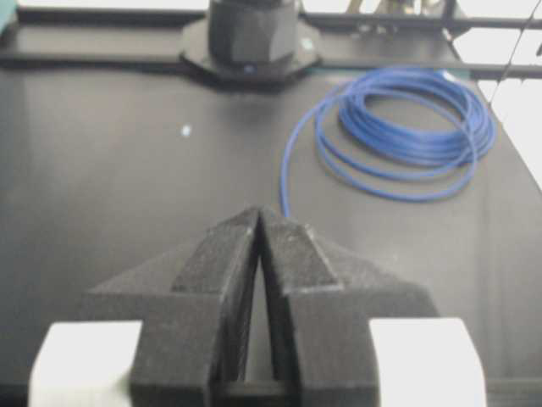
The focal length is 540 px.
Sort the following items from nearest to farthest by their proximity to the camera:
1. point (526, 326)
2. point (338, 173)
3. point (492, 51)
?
1. point (526, 326)
2. point (338, 173)
3. point (492, 51)

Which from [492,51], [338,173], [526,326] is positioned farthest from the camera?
[492,51]

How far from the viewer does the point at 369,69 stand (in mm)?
749

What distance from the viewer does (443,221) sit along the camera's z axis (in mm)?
519

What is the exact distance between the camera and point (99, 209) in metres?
0.519

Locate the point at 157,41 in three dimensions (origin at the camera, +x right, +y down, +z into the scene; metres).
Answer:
(-0.154, -0.235, 0.798)

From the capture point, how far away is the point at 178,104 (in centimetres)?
69.0

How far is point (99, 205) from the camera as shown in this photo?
0.522m

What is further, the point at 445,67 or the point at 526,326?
the point at 445,67

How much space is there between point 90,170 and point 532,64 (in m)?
0.626

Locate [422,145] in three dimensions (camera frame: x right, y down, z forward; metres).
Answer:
(0.179, -0.061, 0.600)

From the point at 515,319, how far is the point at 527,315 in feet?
0.039

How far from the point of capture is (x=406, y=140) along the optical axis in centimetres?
60.2

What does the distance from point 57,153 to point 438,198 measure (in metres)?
0.409

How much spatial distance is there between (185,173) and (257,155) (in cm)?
8.4

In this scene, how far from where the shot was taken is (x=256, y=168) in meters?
0.576

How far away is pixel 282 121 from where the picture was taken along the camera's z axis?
0.659 m

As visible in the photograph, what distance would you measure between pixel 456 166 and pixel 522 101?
20.7 centimetres

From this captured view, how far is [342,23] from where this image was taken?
850 mm

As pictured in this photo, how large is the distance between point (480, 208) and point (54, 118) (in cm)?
49.8

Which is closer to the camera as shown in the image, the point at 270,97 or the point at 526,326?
the point at 526,326

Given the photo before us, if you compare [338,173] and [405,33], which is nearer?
[338,173]

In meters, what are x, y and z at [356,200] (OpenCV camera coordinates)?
(0.096, 0.000, 0.542)
